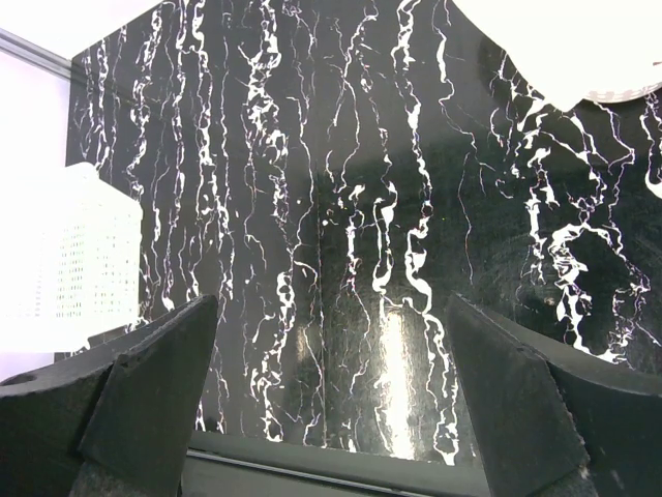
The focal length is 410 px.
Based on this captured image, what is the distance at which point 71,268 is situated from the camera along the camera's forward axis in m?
0.733

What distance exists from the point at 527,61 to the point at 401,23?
0.686ft

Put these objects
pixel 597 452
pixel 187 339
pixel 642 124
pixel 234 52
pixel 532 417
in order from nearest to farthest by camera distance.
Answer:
pixel 597 452
pixel 532 417
pixel 187 339
pixel 642 124
pixel 234 52

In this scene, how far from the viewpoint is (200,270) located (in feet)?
1.902

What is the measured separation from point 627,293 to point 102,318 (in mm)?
623

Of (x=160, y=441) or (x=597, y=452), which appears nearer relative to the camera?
(x=597, y=452)

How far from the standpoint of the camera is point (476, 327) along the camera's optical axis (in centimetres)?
12.0

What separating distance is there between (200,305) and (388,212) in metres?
0.333

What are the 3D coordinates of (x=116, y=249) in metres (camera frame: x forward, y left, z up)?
(0.602, 0.327, 0.006)

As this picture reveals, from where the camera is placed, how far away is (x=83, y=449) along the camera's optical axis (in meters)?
0.072

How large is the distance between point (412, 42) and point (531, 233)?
251 millimetres

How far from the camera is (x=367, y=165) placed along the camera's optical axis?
1.524 ft

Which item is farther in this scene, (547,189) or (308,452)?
(308,452)

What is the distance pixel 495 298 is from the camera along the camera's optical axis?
0.381 meters

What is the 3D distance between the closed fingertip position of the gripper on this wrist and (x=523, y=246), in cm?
28.7

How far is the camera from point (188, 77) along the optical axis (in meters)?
0.640

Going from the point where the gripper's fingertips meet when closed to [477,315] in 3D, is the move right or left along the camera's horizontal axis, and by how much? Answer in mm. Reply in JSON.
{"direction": "right", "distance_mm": 44}

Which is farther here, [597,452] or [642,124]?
[642,124]

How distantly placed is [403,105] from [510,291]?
0.230m

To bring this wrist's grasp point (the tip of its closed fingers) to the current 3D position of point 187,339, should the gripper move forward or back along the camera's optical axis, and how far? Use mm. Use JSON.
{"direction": "back", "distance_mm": 28}

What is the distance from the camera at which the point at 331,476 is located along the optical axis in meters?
0.448

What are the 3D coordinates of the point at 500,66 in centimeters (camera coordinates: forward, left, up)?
(40.2, -16.5, 18.6)

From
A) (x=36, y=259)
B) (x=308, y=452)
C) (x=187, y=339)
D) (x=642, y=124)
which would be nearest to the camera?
(x=187, y=339)

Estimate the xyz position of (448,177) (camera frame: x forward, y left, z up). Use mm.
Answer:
(416, -116, 77)

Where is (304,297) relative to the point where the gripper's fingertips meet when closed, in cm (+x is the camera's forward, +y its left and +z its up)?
(33.8, 3.5, -3.4)

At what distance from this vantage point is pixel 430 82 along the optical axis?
1.433 ft

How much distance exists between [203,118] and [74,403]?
61.0 centimetres
